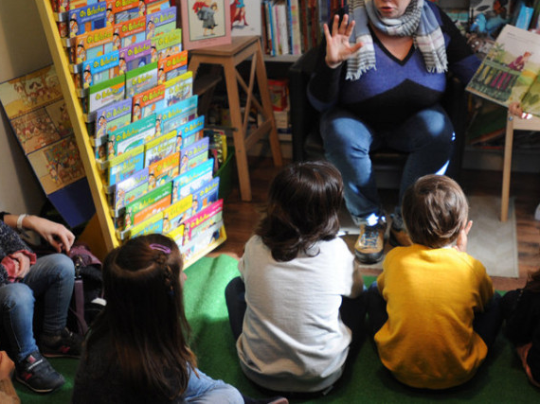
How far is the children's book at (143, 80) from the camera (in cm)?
260.7
